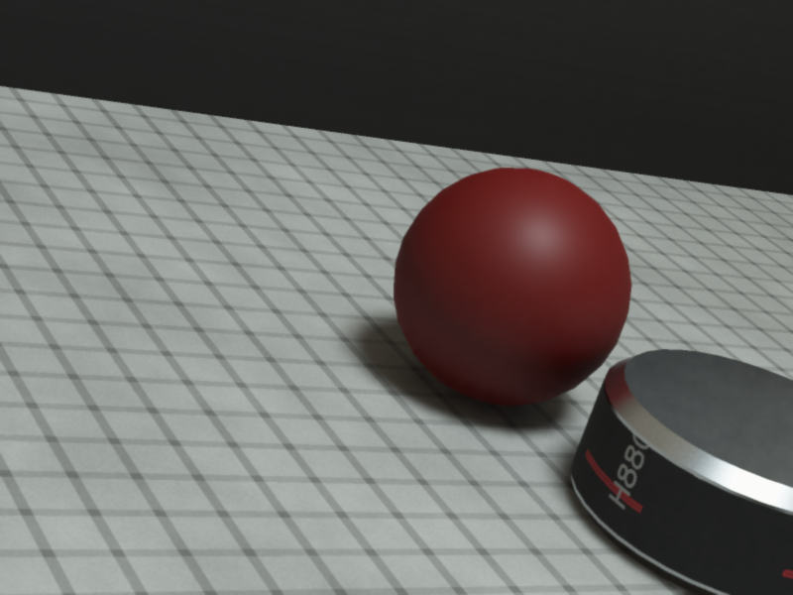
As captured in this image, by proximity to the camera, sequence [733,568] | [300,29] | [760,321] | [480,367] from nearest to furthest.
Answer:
[733,568] → [480,367] → [760,321] → [300,29]

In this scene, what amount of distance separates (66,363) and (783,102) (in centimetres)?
58.0

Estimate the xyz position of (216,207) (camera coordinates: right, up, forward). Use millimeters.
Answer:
(-59, 29, 597)

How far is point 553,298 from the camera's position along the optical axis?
47.9 cm

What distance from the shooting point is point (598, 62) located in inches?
34.77

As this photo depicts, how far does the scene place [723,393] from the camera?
1.575 ft

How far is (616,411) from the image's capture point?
0.458 m

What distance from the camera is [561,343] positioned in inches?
19.06

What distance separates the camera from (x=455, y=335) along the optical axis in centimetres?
48.6

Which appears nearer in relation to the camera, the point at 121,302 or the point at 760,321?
the point at 121,302

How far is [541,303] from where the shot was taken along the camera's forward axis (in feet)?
1.571

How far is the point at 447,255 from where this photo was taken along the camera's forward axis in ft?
1.591

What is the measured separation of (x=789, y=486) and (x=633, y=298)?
20.9 centimetres

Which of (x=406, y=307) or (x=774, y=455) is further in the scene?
(x=406, y=307)

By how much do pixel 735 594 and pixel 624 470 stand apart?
40 mm

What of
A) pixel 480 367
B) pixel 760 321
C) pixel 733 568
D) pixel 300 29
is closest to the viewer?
pixel 733 568

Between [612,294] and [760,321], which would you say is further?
[760,321]

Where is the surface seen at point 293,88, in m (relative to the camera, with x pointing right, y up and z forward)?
(-0.046, 0.093, 0.812)

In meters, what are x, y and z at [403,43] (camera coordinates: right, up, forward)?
(0.003, 0.116, 0.828)

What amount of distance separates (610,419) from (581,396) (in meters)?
0.083

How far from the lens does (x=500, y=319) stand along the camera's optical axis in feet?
1.574

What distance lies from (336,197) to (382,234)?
1.18 inches

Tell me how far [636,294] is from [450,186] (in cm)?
16.0
